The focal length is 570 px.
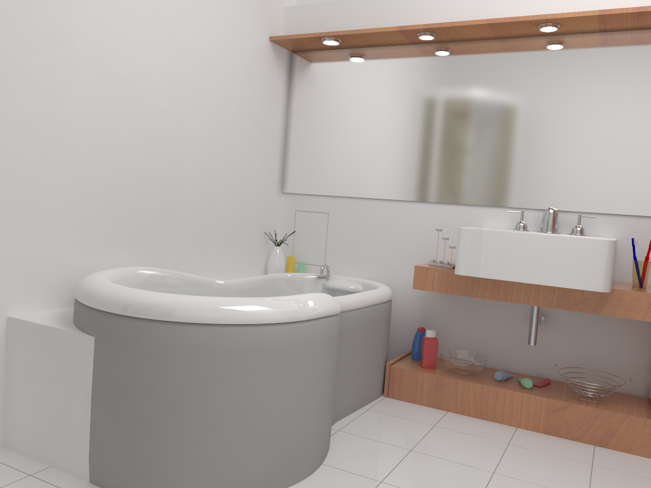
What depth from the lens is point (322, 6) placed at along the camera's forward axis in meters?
3.37

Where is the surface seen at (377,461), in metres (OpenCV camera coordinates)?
(0.20, 0.85, 2.24)

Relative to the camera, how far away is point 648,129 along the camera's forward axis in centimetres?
274

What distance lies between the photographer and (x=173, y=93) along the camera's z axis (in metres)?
2.73

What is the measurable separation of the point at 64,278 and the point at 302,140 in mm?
1778

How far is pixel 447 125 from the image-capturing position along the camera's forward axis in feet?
10.4

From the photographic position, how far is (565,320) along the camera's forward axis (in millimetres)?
2937

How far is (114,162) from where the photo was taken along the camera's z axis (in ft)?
8.05

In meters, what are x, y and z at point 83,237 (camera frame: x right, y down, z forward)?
(-0.99, -0.03, 2.35)

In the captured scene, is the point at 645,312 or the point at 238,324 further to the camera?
the point at 645,312

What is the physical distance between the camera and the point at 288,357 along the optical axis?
191 cm

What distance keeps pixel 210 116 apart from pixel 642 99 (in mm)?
2126

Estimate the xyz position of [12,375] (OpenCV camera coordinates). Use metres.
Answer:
(-1.13, 0.48, 2.08)

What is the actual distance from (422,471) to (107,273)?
1425mm

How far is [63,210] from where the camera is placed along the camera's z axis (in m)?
2.26

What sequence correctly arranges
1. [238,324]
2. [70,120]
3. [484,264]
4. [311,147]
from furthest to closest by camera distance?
[311,147]
[484,264]
[70,120]
[238,324]

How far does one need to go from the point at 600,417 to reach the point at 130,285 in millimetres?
2124

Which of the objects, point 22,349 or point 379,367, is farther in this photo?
point 379,367

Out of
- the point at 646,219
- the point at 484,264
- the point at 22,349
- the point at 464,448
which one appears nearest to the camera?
the point at 22,349

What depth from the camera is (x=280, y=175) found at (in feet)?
12.0

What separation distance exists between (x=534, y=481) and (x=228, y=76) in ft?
7.90

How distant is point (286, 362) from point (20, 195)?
3.77 ft

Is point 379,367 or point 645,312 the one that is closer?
point 645,312
